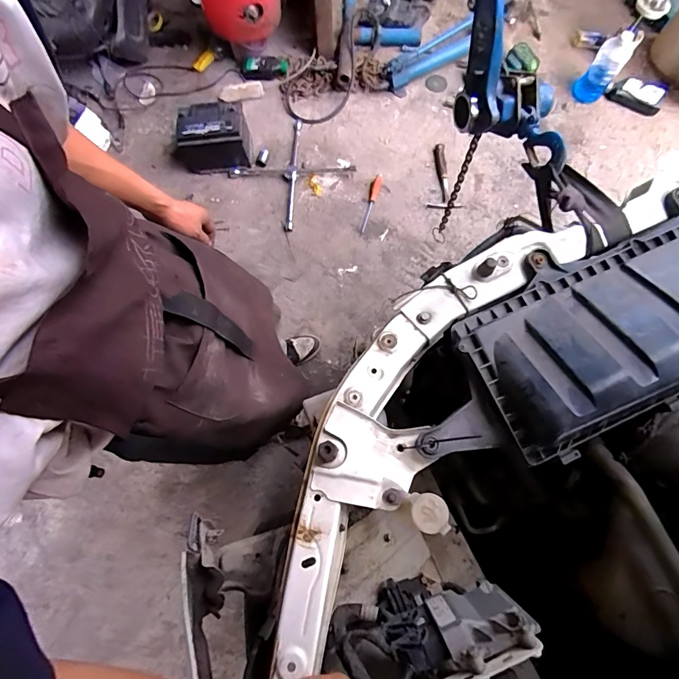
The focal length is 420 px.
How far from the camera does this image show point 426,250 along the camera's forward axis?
62.01 inches

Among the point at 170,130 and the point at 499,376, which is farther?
the point at 170,130

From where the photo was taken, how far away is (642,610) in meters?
0.622

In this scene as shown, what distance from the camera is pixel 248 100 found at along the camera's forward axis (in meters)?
1.764

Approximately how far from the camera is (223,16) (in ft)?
5.008

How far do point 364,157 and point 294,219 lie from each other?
15.50 inches

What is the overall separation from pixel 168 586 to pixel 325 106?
1868 mm

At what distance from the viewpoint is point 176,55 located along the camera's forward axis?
6.139ft

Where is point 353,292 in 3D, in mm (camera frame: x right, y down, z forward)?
(53, -175, 1532)

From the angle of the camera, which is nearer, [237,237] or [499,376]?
[499,376]

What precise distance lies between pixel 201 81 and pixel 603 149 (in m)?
1.748

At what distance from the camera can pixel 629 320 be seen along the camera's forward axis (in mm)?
519

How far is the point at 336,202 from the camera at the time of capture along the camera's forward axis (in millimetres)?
1640

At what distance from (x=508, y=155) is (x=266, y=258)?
3.513ft

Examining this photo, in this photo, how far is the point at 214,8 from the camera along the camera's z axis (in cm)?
151.9

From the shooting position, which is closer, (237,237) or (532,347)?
(532,347)

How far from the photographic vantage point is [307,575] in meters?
0.438

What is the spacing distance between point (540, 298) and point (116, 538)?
1.381 metres

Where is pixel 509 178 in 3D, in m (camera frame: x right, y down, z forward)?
(0.679, -0.644, 1.656)

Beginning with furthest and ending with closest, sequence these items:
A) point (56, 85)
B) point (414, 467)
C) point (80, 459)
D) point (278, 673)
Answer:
point (414, 467) > point (278, 673) > point (80, 459) > point (56, 85)

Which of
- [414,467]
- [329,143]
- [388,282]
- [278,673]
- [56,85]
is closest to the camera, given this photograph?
[56,85]

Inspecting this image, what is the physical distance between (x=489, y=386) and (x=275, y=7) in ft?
5.763

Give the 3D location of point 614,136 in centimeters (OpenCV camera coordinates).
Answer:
(116.7, -86.0, 176.2)
